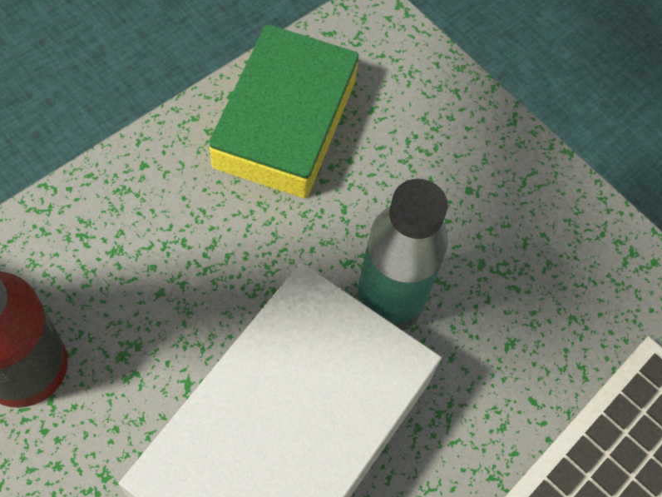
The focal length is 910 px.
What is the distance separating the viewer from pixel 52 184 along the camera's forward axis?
62.7 cm

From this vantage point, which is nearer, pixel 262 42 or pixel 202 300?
pixel 202 300

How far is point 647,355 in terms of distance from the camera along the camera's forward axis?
22.99 inches

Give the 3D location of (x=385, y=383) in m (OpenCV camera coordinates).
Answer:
(0.031, 0.077, 0.523)

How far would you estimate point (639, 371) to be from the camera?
57.9cm

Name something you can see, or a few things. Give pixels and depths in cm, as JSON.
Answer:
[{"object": "bottle", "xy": [405, 253], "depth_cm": 50.4}, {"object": "sponge", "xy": [284, 111], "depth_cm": 62.7}]

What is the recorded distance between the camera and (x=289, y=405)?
513 millimetres

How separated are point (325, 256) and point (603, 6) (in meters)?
1.293

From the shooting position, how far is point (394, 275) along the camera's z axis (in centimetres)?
52.0

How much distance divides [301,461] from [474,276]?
0.189m

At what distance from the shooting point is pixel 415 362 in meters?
0.530

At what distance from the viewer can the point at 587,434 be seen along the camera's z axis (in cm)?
55.6

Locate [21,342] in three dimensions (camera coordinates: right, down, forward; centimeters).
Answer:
(-16.6, 5.0, 48.9)

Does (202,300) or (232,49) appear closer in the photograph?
(202,300)

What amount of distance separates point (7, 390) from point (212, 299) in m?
0.139

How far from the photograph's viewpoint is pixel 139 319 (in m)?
0.587

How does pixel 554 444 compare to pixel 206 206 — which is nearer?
pixel 554 444

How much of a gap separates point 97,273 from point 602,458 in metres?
0.339
